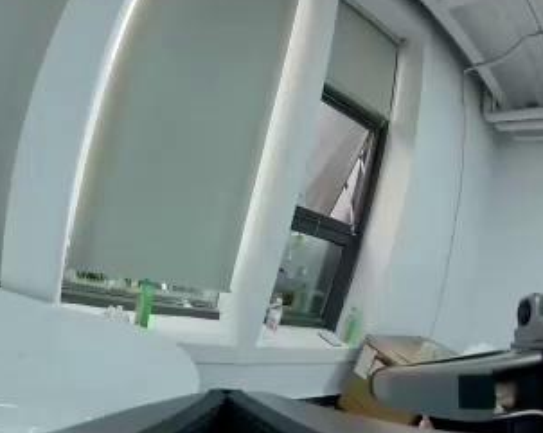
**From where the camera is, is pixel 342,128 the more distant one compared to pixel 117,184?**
Yep

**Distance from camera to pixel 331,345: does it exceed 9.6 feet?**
Nope

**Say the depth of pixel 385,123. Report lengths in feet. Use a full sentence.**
From the lens, pixel 385,123 is about 5.9 feet away.

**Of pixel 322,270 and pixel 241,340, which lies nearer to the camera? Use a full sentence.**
The nearer to the camera, of pixel 322,270 and pixel 241,340, is pixel 241,340.

